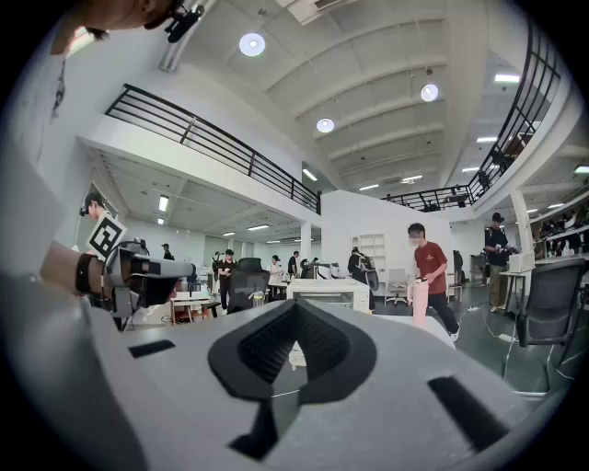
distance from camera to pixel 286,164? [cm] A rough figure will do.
Roughly 415cm.

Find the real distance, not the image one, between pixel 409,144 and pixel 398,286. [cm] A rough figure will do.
About 544cm, straight-line.

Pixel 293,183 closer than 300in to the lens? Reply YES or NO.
YES

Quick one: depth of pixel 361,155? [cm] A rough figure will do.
Its depth is about 534cm.

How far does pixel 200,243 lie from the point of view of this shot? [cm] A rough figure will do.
That's 542cm.

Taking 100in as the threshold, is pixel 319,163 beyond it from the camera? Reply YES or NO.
YES

